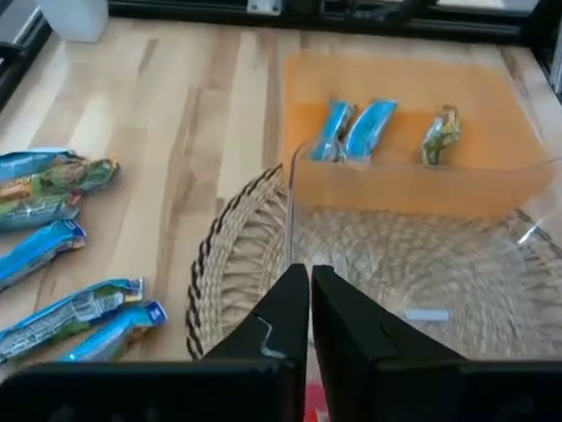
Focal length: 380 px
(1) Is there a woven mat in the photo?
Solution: Yes, there is a woven mat.
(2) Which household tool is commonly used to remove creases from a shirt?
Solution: A clothes iron
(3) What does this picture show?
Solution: A dark gripper is over a table with a clear plastic container, a round woven mat, an orange sheet-like item and several shiny wrapped bars.
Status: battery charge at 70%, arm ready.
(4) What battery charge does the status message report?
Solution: 70%
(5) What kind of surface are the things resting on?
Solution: A light wooden tabletop
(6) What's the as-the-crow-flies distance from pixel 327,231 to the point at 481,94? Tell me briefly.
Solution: Best guess: 10.6 in.
